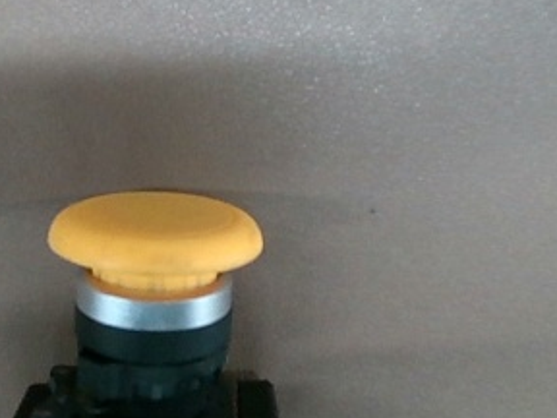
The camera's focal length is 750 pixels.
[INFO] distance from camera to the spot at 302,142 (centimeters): 16
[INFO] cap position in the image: 153,237
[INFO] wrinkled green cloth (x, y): wrinkled green cloth not visible
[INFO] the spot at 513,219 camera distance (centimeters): 17
